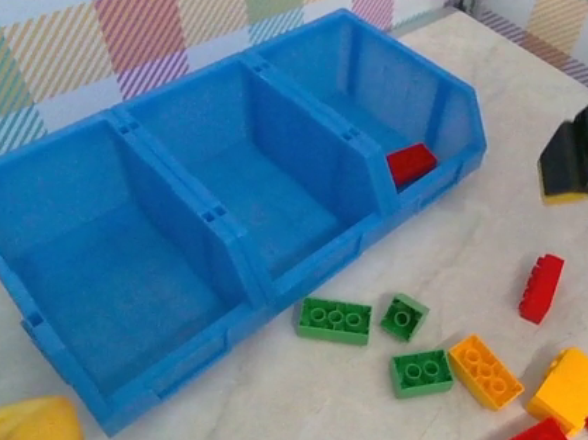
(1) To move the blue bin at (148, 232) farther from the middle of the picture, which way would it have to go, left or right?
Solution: left
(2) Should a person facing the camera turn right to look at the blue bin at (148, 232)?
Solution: yes
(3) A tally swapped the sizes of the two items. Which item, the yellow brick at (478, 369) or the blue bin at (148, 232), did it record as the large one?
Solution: the yellow brick
